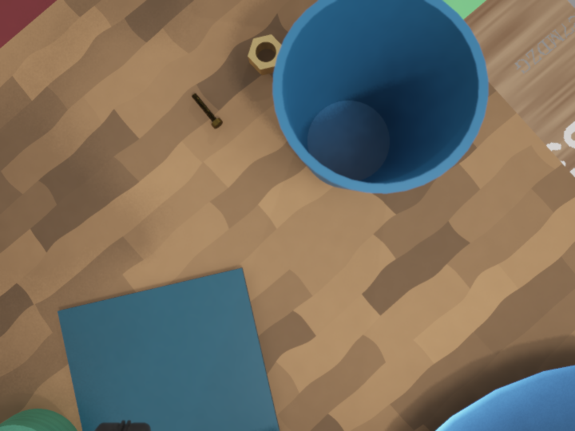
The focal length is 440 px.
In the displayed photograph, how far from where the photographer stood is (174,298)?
21.8 centimetres

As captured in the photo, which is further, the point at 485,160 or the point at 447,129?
the point at 485,160

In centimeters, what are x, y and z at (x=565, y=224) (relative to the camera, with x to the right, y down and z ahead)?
(13.9, 0.5, 21.9)

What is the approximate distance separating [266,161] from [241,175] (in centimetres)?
1.5

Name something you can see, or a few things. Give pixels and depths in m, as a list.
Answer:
- bolt (208, 112): 0.221 m
- nut (262, 45): 0.221 m
- cup (380, 92): 0.201 m
- tile (171, 358): 0.217 m

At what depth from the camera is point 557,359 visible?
0.712 ft

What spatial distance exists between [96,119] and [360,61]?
13.7cm

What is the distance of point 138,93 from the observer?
22.6 cm

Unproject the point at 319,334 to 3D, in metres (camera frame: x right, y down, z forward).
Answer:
(0.016, 0.060, 0.220)

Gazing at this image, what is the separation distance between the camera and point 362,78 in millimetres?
196

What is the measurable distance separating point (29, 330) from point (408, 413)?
0.196 metres

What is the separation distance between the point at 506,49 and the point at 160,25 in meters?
0.179

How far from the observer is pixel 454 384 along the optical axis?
217 mm

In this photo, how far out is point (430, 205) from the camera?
0.725 ft

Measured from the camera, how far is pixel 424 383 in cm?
21.8

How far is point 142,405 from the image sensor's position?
0.711ft

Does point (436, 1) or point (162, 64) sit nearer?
point (436, 1)
